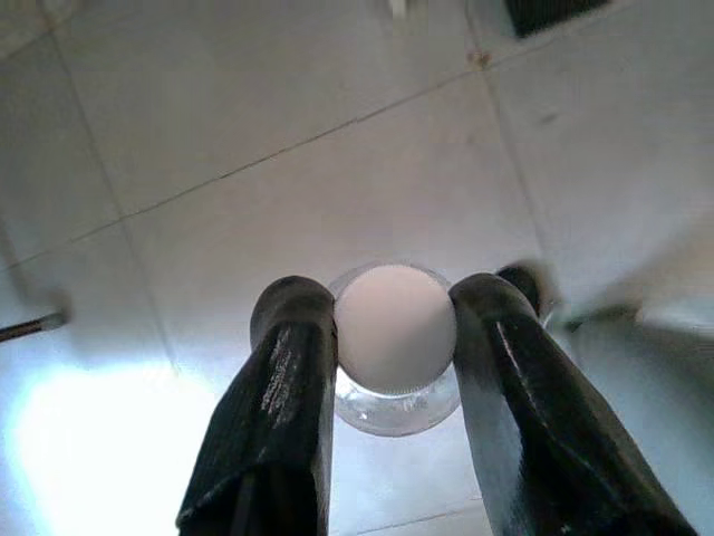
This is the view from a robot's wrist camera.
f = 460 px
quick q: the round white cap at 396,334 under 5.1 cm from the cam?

no

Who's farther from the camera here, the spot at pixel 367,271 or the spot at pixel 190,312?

the spot at pixel 190,312

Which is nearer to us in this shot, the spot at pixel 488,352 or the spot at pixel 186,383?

the spot at pixel 488,352

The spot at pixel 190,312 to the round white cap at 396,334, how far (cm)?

67.6 cm

